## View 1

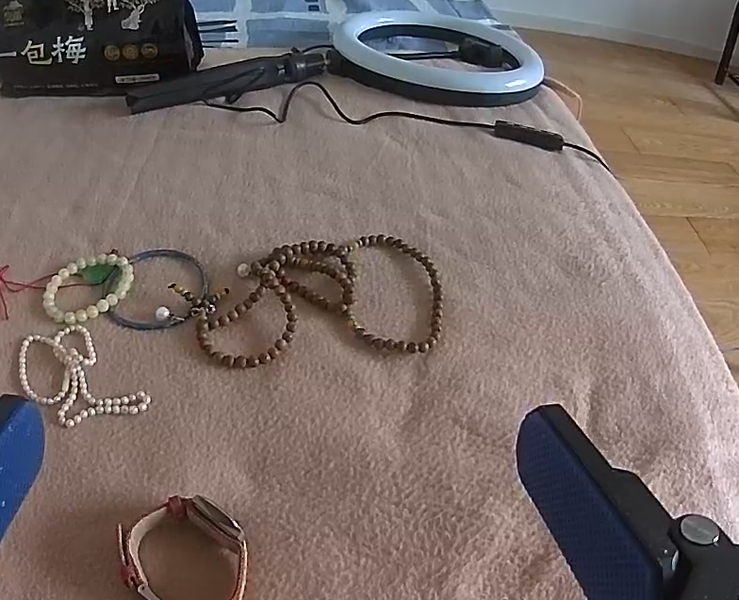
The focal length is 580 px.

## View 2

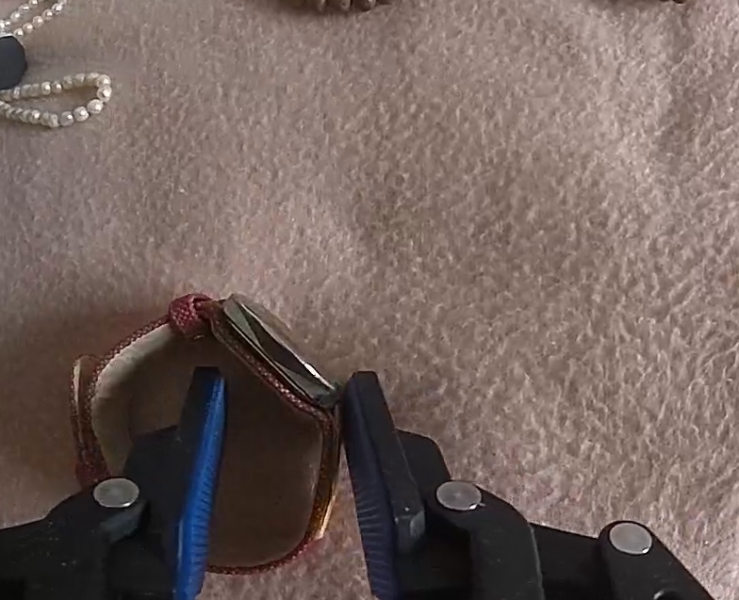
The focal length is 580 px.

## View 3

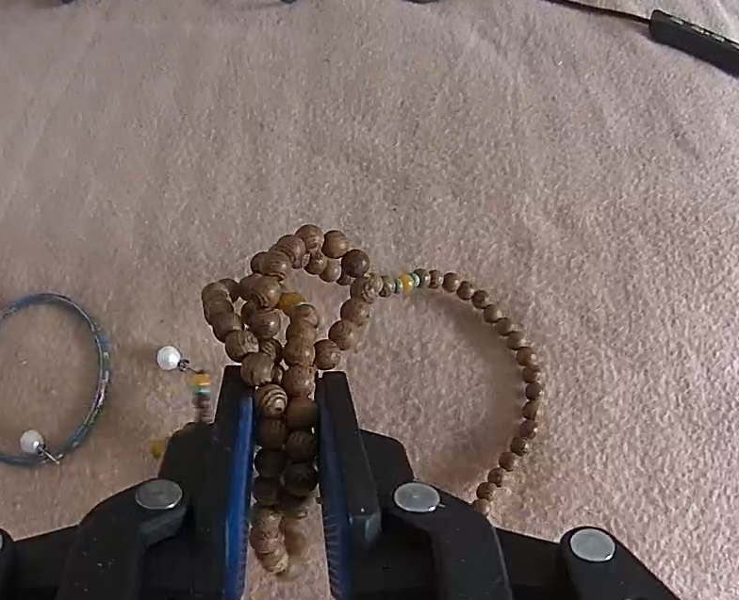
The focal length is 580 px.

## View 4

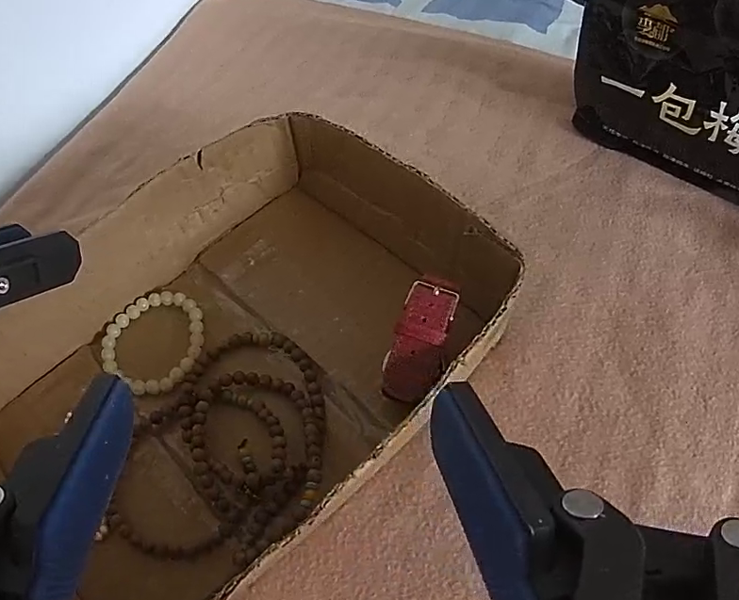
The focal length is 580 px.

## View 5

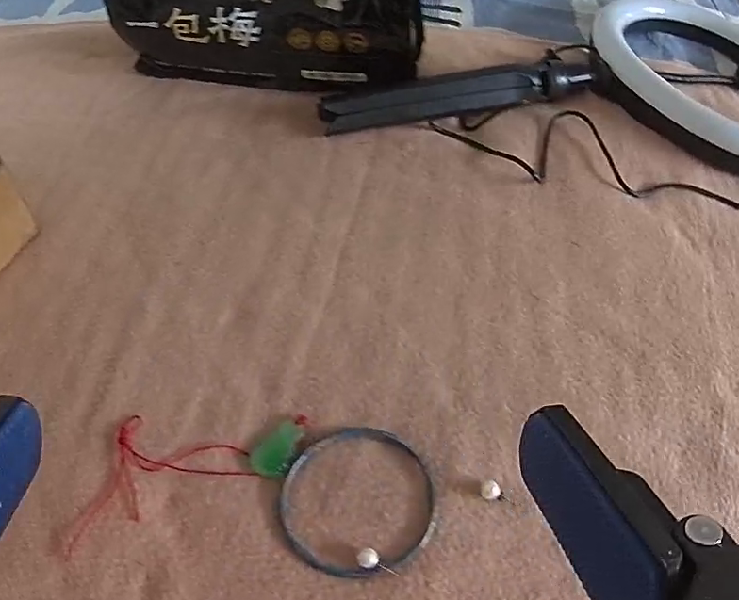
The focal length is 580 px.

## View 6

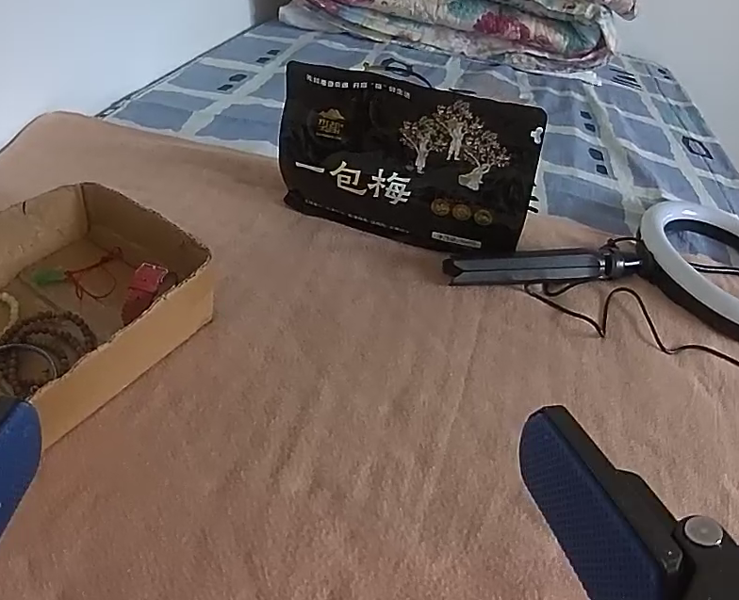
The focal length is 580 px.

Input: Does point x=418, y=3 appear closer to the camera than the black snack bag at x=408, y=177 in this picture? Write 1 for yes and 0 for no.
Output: 0
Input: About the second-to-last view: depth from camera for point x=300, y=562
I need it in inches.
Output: 9.3
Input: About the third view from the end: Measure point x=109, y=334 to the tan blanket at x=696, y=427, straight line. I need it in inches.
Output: 12.4
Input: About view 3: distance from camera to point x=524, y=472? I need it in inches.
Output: 7.3
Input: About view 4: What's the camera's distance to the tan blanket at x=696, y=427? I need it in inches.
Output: 10.3
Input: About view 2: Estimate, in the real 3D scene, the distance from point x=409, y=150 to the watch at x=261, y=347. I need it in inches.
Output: 2.5
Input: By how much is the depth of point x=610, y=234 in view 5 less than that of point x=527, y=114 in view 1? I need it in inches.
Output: 9.3
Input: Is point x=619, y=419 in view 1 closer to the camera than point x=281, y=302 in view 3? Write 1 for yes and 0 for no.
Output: 0
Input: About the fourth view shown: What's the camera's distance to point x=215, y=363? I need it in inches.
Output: 11.3
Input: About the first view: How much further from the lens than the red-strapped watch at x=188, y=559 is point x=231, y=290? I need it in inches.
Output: 4.7
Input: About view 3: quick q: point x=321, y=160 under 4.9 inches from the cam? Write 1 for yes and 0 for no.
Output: 0
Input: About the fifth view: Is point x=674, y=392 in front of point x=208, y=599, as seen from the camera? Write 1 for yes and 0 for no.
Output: 0
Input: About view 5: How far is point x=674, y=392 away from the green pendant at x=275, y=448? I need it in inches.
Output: 8.2
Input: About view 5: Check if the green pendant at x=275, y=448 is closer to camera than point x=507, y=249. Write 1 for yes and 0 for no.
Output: 1
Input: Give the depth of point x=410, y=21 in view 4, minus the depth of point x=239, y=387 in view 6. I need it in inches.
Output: 2.4
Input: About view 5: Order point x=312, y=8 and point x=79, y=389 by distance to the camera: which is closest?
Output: point x=79, y=389
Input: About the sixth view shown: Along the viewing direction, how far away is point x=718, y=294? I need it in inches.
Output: 19.8
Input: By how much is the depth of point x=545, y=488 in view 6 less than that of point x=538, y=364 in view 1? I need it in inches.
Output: 9.5
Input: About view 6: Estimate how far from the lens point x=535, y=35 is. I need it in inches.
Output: 41.1
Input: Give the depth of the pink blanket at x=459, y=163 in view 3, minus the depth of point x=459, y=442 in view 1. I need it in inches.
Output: -2.8
